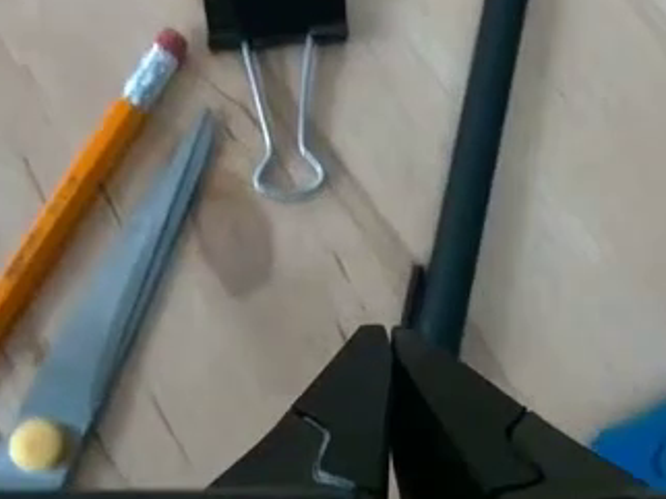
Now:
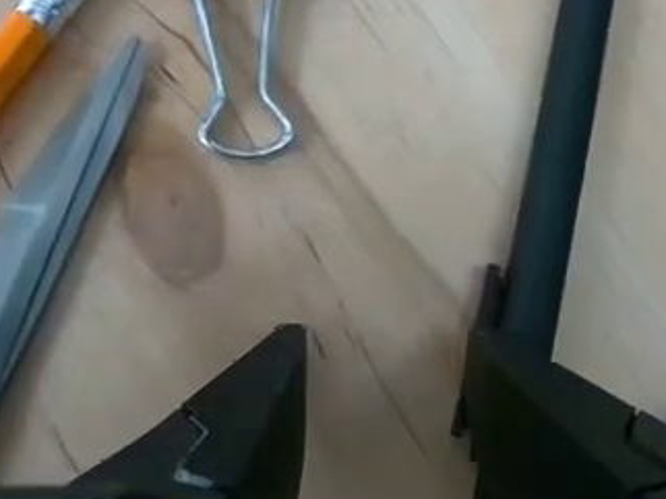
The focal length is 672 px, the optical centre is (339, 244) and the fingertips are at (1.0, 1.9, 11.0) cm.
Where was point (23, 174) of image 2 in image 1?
[128, 213]
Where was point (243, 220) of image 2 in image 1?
[286, 243]
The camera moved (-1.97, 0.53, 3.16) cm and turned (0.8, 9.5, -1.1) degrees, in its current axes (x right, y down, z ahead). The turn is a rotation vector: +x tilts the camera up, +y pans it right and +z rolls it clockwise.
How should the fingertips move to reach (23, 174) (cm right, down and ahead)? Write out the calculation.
Match in image 1: (128, 213)
Lens distortion: small
Without the rotation = (128, 213) rotated by (-0.8, -9.5, 1.1) degrees = (-2, 215)
Shift in y = 215 - 174 = 41 px
Pixels from centre = 215 - 244 = -29 px
Depth = (focal length * move down - pixels from centre * move ahead) / shift = (672 * 0.53 - (-29) * 3.16) / 41 = (356.16 - (-91.64)) / 41 = 447.8 / 41 = 10.9 cm
Right of the camera = (x - centre x) * depth / focal length = (23 - 339) * 10.9 / 672 = -5.1 cm
Down from the camera = (y - centre y) * depth / focal length = (174 - 244) * 10.9 / 672 = -1.1 cm
Offset = (right, down, depth) - fingertips = (-5.1, -1.1, 10.9) - (1.0, 1.9, 11.0) = (-6.1, -3.0, -0.1) cm
Between the fingers? no
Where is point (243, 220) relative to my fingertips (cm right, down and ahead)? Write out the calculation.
Match in image 1: (286, 243)
Lens distortion: small
Without the rotation = (286, 243) rotated by (-0.8, -9.5, 1.1) degrees = (171, 250)
Shift in x = 171 - 243 = -72 px
Pixels from centre = 171 - 339 = -168 px
Depth = (focal length * move right - pixels from centre * move ahead) / shift = (672 * (-1.97) - (-168) * 3.16) / (-72) = (-1323.84 - (-530.88)) / (-72) = -792.96 / (-72) = 11.0 cm
Right of the camera = (x - centre x) * depth / focal length = (243 - 339) * 11.0 / 672 = -1.6 cm
Down from the camera = (y - centre y) * depth / focal length = (220 - 244) * 11.0 / 672 = -0.4 cm
Offset = (right, down, depth) - fingertips = (-1.6, -0.4, 11.0) - (1.0, 1.9, 11.0) = (-2.6, -2.3, 0.0) cm
Between the fingers? no
